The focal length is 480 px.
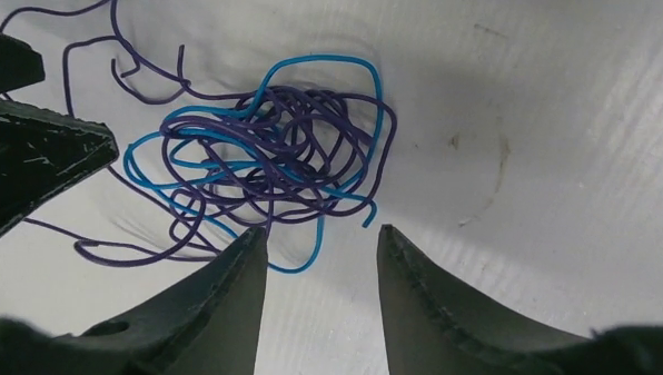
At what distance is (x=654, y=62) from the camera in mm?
132

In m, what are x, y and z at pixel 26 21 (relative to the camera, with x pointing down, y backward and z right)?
(-0.079, -0.221, -0.146)

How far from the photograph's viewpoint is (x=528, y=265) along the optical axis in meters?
0.164

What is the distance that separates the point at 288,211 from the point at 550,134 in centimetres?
10.1

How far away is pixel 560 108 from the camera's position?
0.474 feet

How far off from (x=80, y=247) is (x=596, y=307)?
24.5 centimetres

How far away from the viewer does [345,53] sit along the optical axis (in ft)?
0.542

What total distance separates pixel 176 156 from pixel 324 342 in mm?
103

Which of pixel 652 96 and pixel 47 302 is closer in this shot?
pixel 652 96

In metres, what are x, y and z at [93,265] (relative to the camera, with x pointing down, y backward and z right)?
(0.042, -0.258, -0.130)

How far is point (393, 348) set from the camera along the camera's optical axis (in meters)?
0.113

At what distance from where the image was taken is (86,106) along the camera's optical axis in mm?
222

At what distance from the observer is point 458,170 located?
163 millimetres

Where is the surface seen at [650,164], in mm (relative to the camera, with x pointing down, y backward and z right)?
(-7, -140, 93)

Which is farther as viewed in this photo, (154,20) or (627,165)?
(154,20)

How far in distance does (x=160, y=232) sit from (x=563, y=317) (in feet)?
0.576

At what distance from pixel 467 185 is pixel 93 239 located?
19.6 cm

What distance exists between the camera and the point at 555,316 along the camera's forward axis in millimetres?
165

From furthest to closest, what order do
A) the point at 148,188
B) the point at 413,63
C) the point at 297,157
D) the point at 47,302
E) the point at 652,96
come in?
the point at 47,302
the point at 148,188
the point at 297,157
the point at 413,63
the point at 652,96

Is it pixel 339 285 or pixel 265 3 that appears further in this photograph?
pixel 339 285

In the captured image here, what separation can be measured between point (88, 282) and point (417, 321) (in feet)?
0.776

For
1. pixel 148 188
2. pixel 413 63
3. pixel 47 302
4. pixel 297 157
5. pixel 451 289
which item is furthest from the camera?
pixel 47 302

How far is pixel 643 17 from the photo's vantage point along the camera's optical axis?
0.129m
